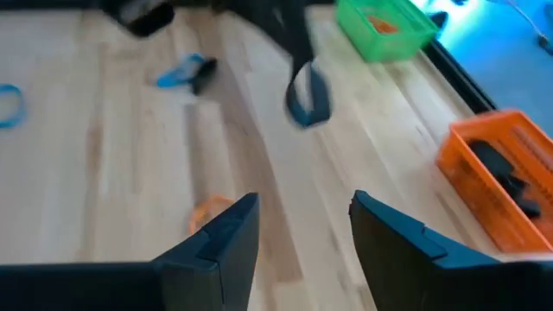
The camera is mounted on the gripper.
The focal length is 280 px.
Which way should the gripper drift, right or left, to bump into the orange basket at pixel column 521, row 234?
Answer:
right
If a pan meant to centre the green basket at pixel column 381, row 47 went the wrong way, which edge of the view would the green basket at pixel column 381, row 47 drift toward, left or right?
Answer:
right
